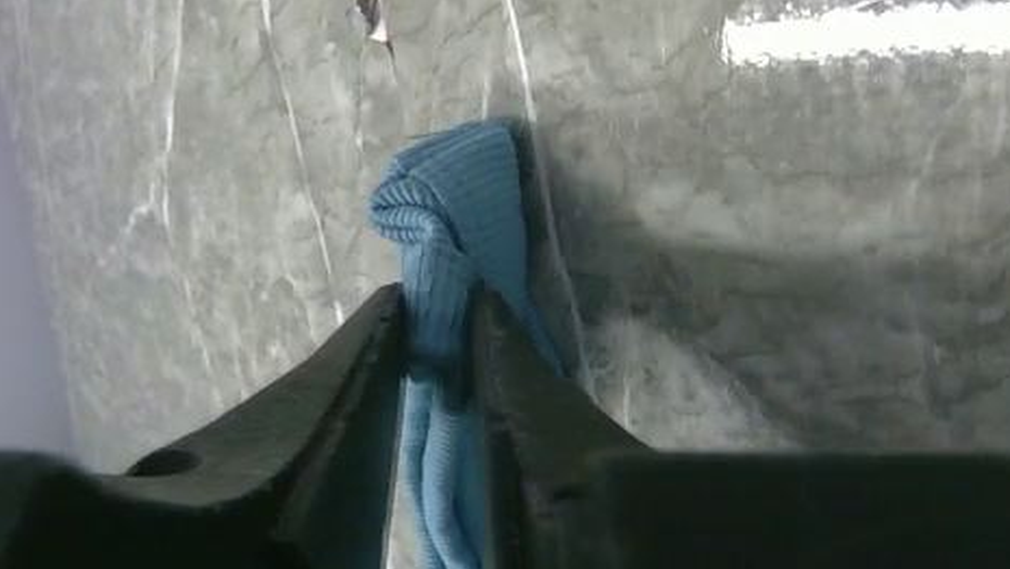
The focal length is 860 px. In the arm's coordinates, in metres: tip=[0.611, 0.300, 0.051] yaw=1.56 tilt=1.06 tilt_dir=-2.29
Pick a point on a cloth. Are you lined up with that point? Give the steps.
Cloth: at (446, 203)
Where the gripper would land, going straight down: (522, 282)
Offset right in the picture ~ -0.003 m
Offset up in the picture ~ 0.017 m
Picture right, in the arm's axes = (cos(yaw), sin(yaw)) = (cos(1.56), sin(1.56)) = (0.011, 1.000)
Picture up, in the arm's axes = (-sin(yaw), cos(yaw)) = (-1.000, 0.011)
Move = offset right * picture right + offset up * picture up = -0.003 * (0.011, 1.000) + 0.017 * (-1.000, 0.011) = (-0.017, -0.003) m
Target = tip + move = (0.611, 0.300) + (-0.017, -0.003) = (0.594, 0.297) m
Distance to move = sqrt((-0.017)**2 + (-0.003)**2) = 0.017 m
Lined up (within 0.02 m)? 0.017 < 0.02, so yes
